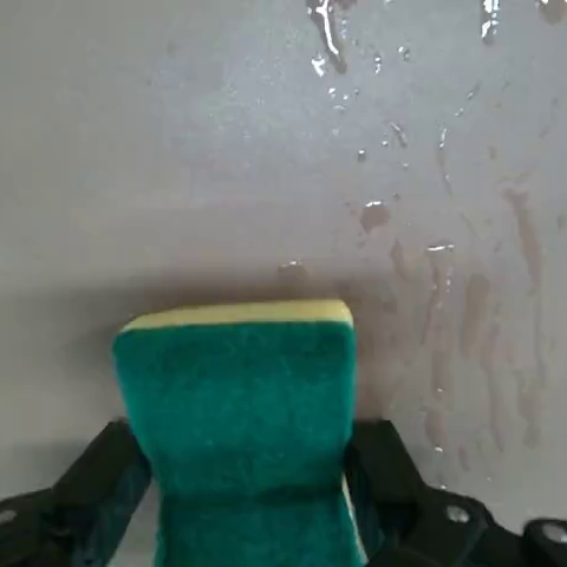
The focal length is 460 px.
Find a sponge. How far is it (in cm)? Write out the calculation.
Position in the image: (239, 390)
Endpoints: (139, 439), (350, 433)
Size in the image = √((350 − 139)² + (439 − 433)²) = 211 px
Physical size ≈ 5.8 cm
Distance = focal length × physical size ÷ size in the image = 460 × 5.8 ÷ 211 = 12.6 cm
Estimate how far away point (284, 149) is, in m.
0.14
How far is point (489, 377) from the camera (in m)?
0.16
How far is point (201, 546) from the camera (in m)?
0.13
